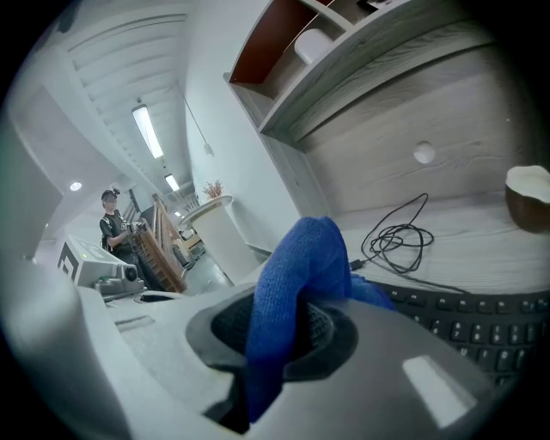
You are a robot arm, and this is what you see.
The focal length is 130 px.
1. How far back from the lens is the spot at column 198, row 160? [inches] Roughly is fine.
70 in from the camera.
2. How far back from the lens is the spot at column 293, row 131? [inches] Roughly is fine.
14 in from the camera.
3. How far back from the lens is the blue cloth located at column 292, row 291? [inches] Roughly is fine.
3 in from the camera.
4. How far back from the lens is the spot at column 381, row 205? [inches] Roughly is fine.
12 in from the camera.
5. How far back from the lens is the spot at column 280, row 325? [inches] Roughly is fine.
3 in from the camera.
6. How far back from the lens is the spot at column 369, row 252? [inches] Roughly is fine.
8 in from the camera.
